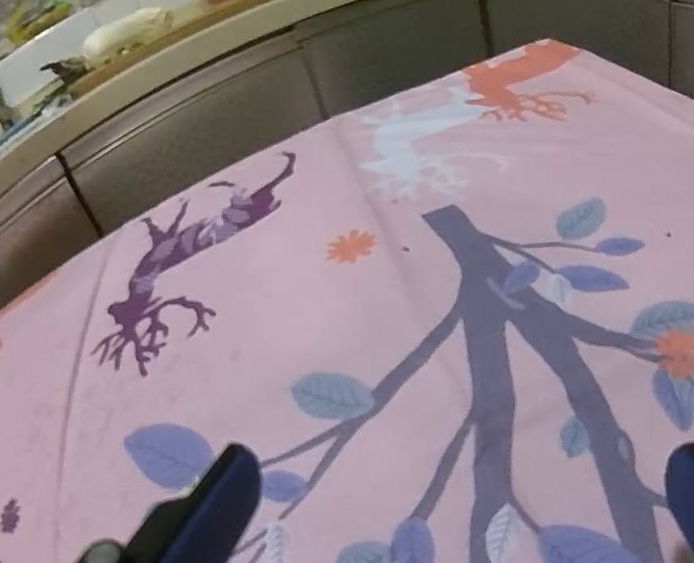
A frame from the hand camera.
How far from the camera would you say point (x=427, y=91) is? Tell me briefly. Maybe 499 millimeters.
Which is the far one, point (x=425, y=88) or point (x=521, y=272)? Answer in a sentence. My answer is point (x=425, y=88).
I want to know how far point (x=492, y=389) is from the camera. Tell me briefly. About 215 millimeters from the camera.
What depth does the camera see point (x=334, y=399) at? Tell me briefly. Roughly 241 millimeters.
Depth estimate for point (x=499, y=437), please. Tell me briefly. 196 millimeters, roughly.
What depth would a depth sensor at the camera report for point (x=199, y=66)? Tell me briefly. Roughly 639 millimeters.
